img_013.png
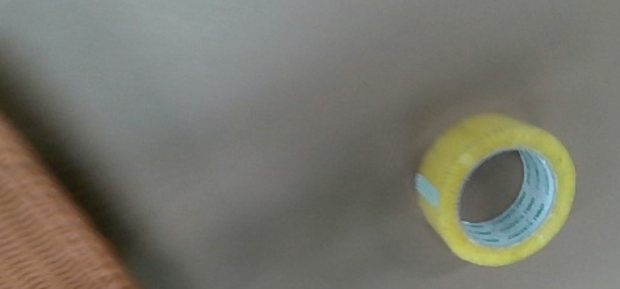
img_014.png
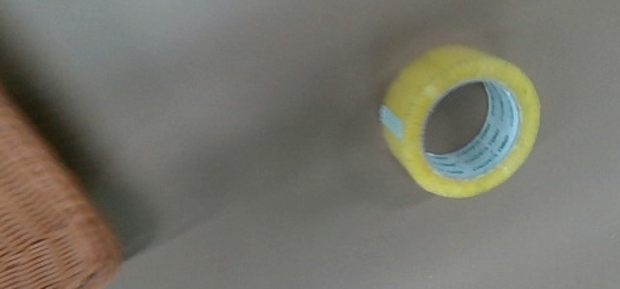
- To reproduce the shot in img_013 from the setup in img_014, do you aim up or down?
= up
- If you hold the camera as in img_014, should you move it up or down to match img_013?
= up
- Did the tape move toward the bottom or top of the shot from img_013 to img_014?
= top
